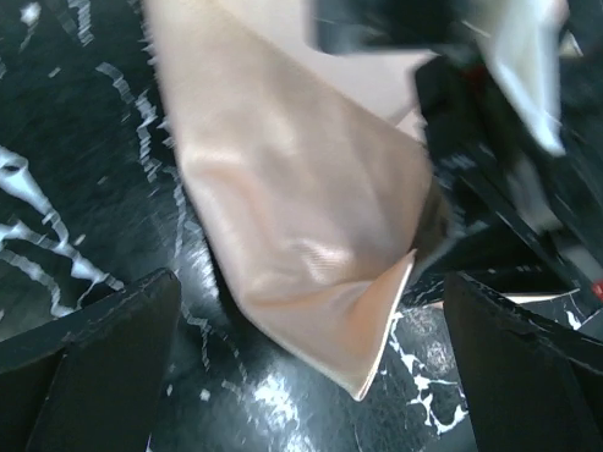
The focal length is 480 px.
How far back from the lens is the spot at x=20, y=378? Approximately 6.9 cm
Nearer to camera: the spot at x=565, y=62, or the spot at x=21, y=301? The spot at x=565, y=62
Which is the more faraway one, the spot at x=32, y=99 or the spot at x=34, y=363? The spot at x=32, y=99
Where along the depth axis is the spot at x=442, y=279, counting from the camera? Approximately 20.8 cm
How far does the spot at x=327, y=374 lie from the point of view of this shot? Approximately 19.5 cm
